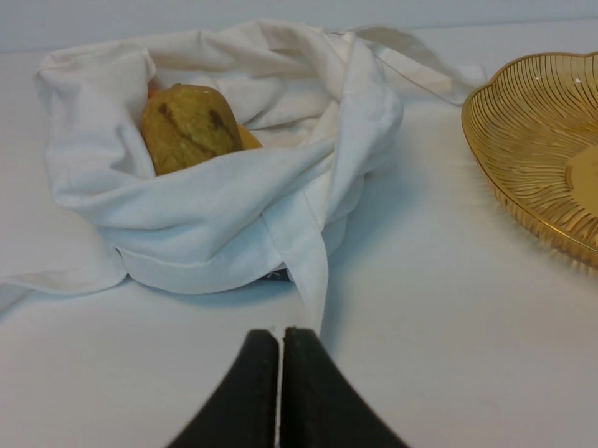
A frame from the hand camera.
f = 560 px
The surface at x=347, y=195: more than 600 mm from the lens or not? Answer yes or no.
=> no
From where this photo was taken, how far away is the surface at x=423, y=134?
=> I'd say 427 mm.
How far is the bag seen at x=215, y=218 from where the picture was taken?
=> About 248 mm from the camera.
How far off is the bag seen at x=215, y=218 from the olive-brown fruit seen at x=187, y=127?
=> I'd say 44 mm.
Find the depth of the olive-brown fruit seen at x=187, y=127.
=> The olive-brown fruit seen at x=187, y=127 sits about 255 mm away.
